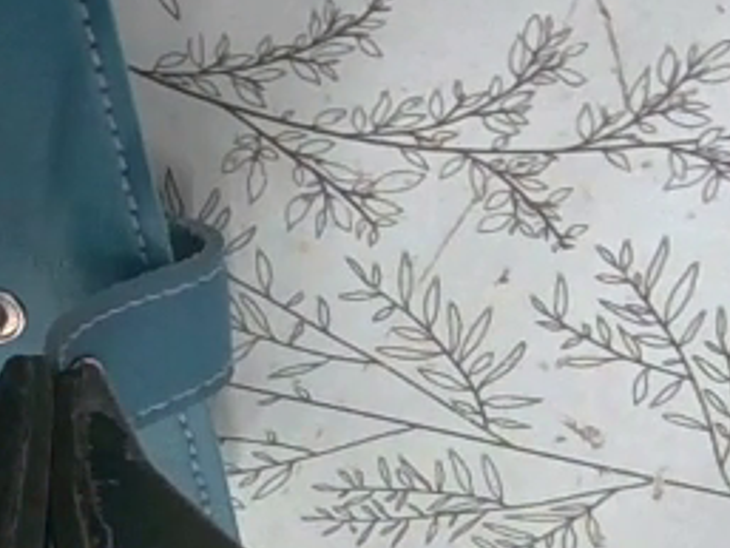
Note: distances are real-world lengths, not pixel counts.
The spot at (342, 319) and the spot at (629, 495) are 6 centimeters apart.
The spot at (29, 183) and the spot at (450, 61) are 6 centimeters apart.
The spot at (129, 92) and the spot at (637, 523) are 12 centimeters apart.
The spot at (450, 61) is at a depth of 17 centimeters.
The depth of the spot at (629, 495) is 21 centimeters.
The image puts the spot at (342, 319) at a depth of 19 centimeters.
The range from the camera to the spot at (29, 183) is 15 centimeters.
